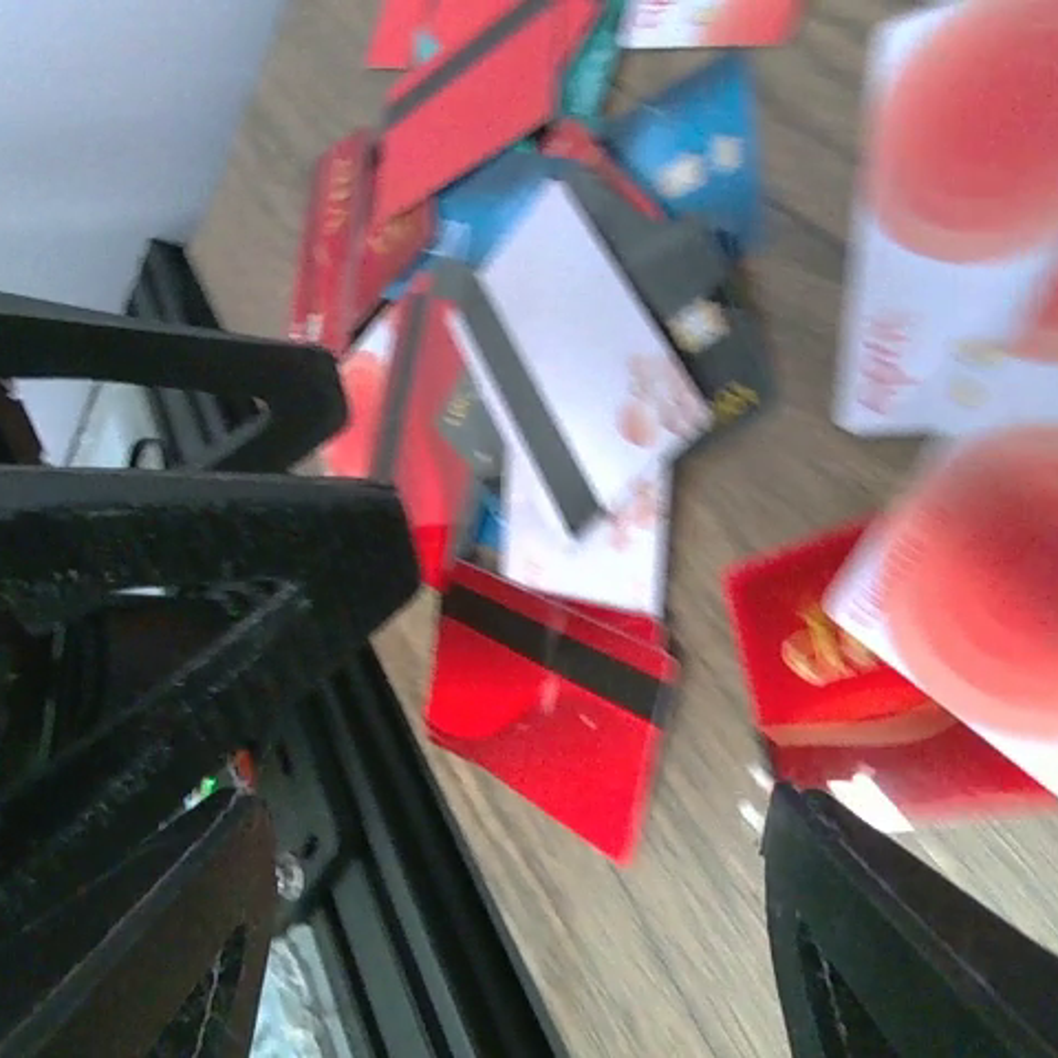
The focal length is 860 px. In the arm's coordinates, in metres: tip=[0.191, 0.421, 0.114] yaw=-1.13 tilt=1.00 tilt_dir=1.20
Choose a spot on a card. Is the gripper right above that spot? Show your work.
Card: at (549, 699)
Going straight down, the gripper lands at: (899, 794)
Error right in the picture ≈ -0.089 m
Error up in the picture ≈ 0.019 m
Picture right, in the arm's axes = (cos(yaw), sin(yaw)) = (cos(-1.13), sin(-1.13)) = (0.427, -0.904)
Picture up, in the arm's axes = (-sin(yaw), cos(yaw)) = (0.904, 0.427)
Move = error right × picture right + error up × picture up = -0.089 × (0.427, -0.904) + 0.019 × (0.904, 0.427) = (-0.021, 0.089) m
Target = tip + move = (0.191, 0.421) + (-0.021, 0.089) = (0.170, 0.510) m
Length of the move = √((-0.021)² + 0.089²) = 0.091 m
Lined up (within 0.02 m)? 0.091 ≥ 0.02, so no
